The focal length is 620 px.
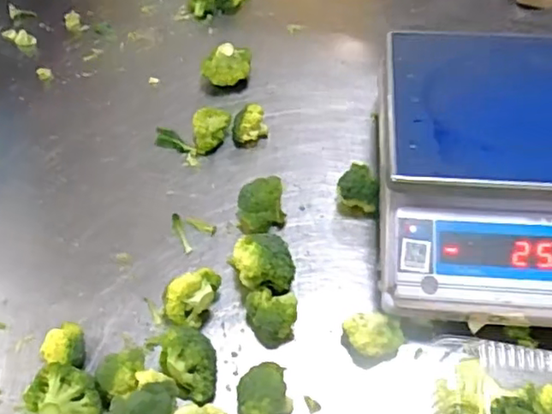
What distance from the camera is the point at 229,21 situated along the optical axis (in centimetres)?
84.2

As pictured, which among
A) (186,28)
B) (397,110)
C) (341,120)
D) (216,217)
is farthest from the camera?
(186,28)

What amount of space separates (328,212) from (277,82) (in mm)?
218

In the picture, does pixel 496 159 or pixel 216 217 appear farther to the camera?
pixel 216 217

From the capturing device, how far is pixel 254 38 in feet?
2.69

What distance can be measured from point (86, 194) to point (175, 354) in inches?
9.37

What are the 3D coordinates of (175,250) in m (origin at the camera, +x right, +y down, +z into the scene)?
(-0.101, 0.044, 0.623)

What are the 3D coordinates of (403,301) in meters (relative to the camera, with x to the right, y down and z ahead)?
(0.109, 0.081, 0.534)

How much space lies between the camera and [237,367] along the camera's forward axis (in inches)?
21.78

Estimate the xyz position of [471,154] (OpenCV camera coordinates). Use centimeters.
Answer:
(17.6, -4.7, 56.1)

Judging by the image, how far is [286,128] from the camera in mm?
738

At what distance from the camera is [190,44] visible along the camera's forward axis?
2.675 feet

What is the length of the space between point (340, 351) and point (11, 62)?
566 mm

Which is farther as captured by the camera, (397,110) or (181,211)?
(181,211)

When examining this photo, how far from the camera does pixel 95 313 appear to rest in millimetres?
586

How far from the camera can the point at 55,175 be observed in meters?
0.68

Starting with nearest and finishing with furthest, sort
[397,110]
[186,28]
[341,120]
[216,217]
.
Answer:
[397,110] → [216,217] → [341,120] → [186,28]

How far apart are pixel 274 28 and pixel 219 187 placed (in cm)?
27.0

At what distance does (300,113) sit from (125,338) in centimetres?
34.1

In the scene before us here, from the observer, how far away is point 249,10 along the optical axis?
0.85m

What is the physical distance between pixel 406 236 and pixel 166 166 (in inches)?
11.29

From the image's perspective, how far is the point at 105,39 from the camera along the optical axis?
827mm
